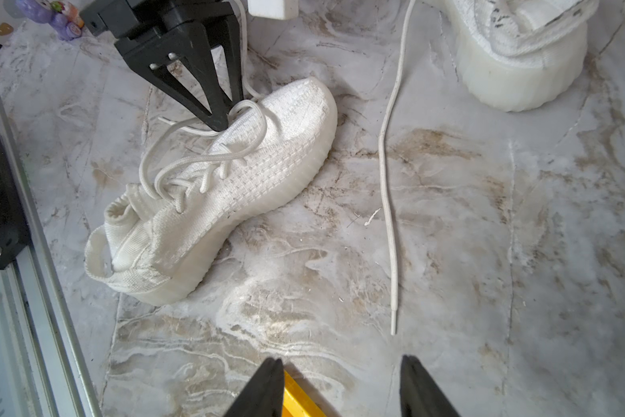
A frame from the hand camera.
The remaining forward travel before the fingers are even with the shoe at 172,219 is 11.4 cm.
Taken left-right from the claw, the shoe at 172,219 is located 12.7 cm left.
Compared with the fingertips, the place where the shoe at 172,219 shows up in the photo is higher.
